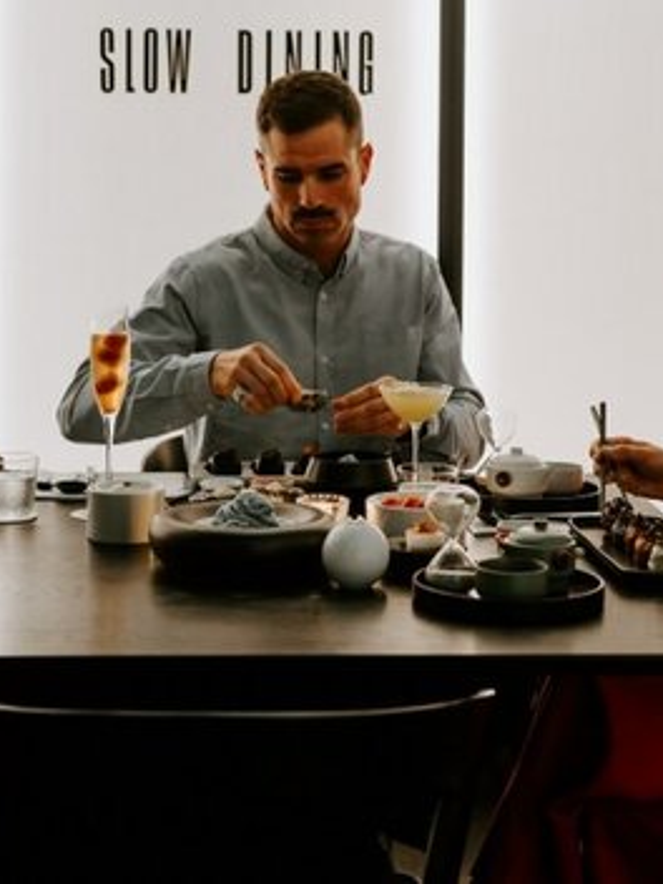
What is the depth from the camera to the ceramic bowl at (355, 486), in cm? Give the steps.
Edges: (302, 483), (396, 483)
Actual span across the line of sight: about 14.5 cm
Apparent span = 396 - 302 = 94 px
Focal length: about 1510 px
Distance from the camera = focal length * actual span / apparent span = 1510 * 14.5 / 94 = 232.9 cm
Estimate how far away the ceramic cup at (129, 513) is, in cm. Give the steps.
Edges: (85, 509), (161, 509)
Actual span across the line of sight: about 10.1 cm
Apparent span = 161 - 85 = 76 px
Distance from the camera = focal length * actual span / apparent span = 1510 * 10.1 / 76 = 200.7 cm
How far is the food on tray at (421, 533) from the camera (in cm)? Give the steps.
Edges: (402, 536), (446, 536)
Actual span across the line of sight: about 5.4 cm
Apparent span = 446 - 402 = 44 px
Distance from the camera = focal length * actual span / apparent span = 1510 * 5.4 / 44 = 185.3 cm
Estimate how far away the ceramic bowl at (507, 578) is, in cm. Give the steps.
Edges: (474, 577), (549, 580)
Actual span across the line of sight: about 7.9 cm
Apparent span = sqrt((549 - 474)^2 + (580 - 577)^2) = 75 px
Distance from the camera = focal length * actual span / apparent span = 1510 * 7.9 / 75 = 159.1 cm
